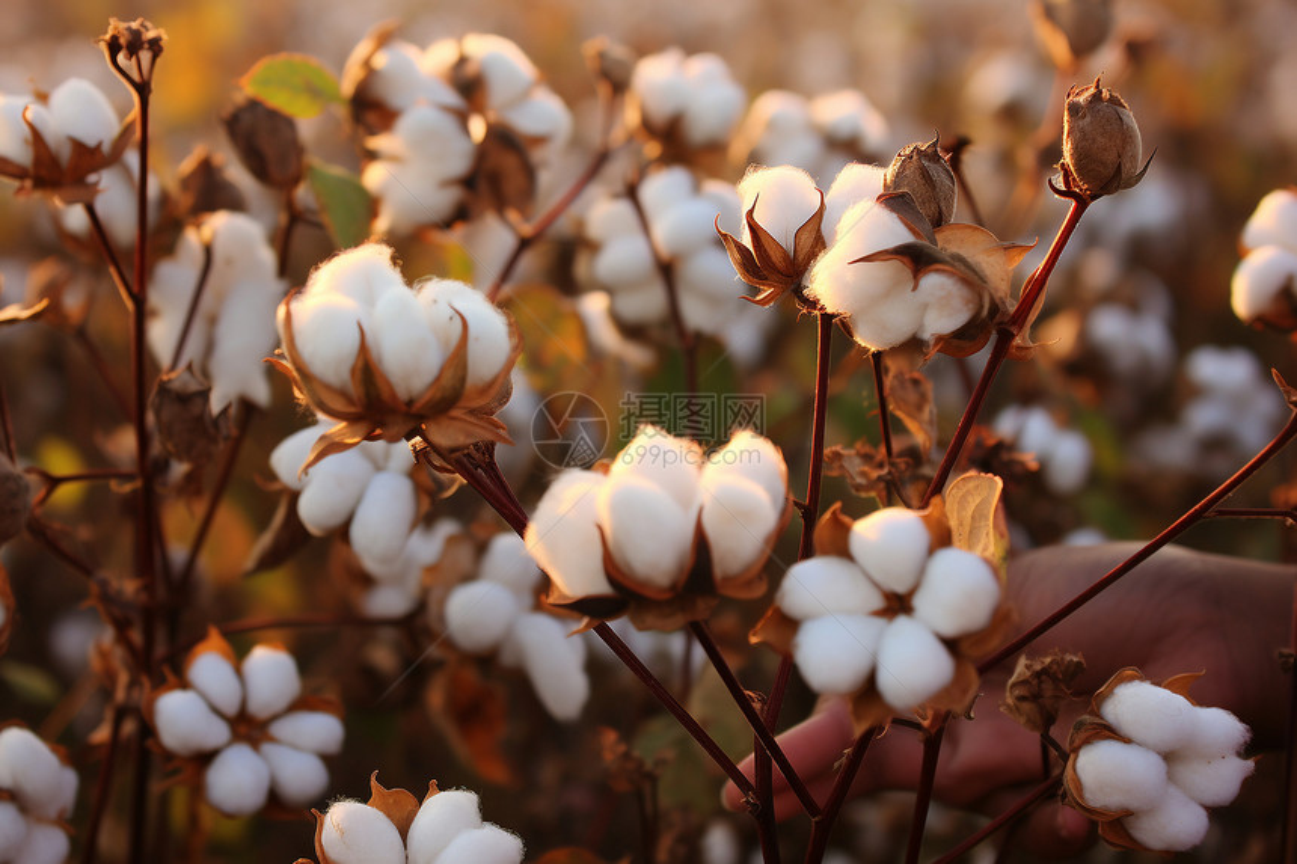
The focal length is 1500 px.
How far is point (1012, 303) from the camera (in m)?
0.469
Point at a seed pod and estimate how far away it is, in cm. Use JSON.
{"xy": [923, 181], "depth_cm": 47.1}
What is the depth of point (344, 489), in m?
0.584
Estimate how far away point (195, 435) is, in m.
0.585
